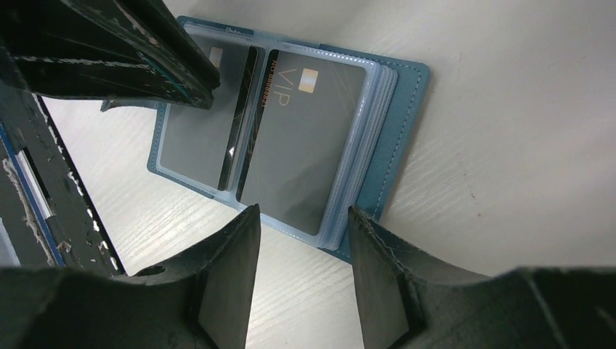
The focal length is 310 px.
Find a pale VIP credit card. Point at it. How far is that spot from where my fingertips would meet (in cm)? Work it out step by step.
Where the fingertips would meet: pixel (303, 211), depth ≈ 15.0 cm
Pale VIP credit card: pixel (311, 89), depth ≈ 15.8 cm
Forward = object depth - fingertip depth = 15.8 - 15.0 = 0.8 cm
Right of the fingertips ≈ 0.4 cm
Down from the fingertips ≈ -6.0 cm
Straight-line distance = √(forward² + right² + down²) = √(0.8² + 0.4² + (-6.0)²) = 6.1 cm
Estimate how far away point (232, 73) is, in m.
0.181
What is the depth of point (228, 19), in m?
0.187
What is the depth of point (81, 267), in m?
0.263
